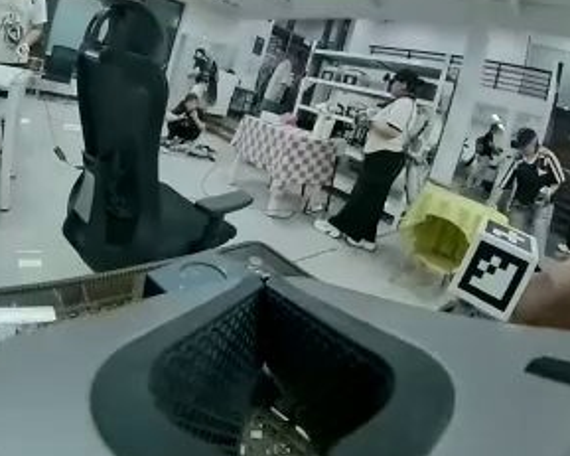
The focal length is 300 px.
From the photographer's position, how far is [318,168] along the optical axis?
2.736 meters

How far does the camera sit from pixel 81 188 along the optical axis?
2.743 feet

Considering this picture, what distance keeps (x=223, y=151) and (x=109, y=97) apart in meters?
3.719

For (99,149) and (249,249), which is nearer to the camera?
(249,249)

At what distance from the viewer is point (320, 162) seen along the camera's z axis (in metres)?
2.721

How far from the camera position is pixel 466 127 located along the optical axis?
3121 mm

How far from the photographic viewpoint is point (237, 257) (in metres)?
0.730

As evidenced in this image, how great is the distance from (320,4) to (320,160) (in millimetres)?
3174

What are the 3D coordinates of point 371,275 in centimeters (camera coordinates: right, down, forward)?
(64.0, 36.7, 227.4)

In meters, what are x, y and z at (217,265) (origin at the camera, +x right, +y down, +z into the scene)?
(-0.120, 0.070, 0.549)

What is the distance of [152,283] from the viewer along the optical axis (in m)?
0.453

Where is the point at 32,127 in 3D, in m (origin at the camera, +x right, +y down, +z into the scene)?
(-2.951, -0.967, 2.672)

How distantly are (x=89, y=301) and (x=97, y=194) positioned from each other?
1.568 feet

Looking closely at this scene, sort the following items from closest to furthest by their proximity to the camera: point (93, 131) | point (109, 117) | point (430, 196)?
point (109, 117) → point (93, 131) → point (430, 196)

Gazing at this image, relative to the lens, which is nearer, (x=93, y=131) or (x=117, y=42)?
(x=117, y=42)

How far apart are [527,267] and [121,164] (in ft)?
3.079

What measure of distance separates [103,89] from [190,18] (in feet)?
16.044

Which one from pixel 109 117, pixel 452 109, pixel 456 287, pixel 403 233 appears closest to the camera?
pixel 456 287

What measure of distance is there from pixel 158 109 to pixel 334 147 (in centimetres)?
229.5

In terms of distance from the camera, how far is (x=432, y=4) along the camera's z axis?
2954 millimetres

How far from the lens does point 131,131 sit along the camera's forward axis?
70.9cm

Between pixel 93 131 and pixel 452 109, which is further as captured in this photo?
pixel 452 109

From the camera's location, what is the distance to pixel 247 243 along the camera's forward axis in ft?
2.613
